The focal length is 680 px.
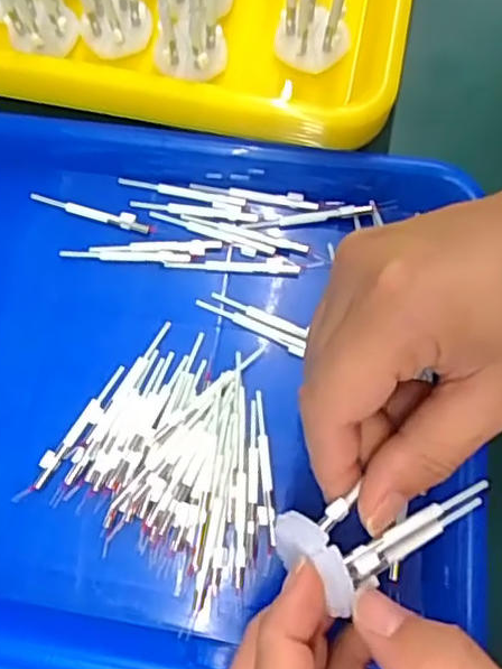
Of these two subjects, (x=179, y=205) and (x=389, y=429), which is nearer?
(x=389, y=429)

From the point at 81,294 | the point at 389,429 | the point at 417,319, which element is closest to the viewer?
the point at 417,319

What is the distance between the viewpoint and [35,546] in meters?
0.321

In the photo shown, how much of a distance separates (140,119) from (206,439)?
0.167m

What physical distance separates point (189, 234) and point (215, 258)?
0.062 feet

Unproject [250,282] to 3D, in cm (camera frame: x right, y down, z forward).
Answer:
(-0.1, -2.8, 34.9)

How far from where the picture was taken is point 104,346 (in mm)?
345

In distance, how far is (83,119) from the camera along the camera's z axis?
0.344 metres

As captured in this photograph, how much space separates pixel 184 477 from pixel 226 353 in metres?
0.063

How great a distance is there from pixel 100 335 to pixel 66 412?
41 millimetres

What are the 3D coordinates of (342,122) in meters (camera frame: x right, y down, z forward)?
(0.043, -0.102, 0.321)

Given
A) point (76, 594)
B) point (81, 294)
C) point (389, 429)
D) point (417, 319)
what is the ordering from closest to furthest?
point (417, 319)
point (389, 429)
point (76, 594)
point (81, 294)

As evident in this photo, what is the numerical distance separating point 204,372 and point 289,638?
0.137m

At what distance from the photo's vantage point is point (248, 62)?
16.21 inches

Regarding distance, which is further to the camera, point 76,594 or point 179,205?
point 179,205

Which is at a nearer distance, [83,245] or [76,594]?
[76,594]

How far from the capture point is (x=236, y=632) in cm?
31.5

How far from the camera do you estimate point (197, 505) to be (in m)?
0.311

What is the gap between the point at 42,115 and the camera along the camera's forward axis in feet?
1.128

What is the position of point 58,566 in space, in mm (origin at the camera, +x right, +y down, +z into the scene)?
(-88, 104, 320)

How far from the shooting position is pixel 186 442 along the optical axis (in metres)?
0.321

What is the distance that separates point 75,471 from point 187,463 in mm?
54

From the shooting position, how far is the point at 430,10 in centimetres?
40.4
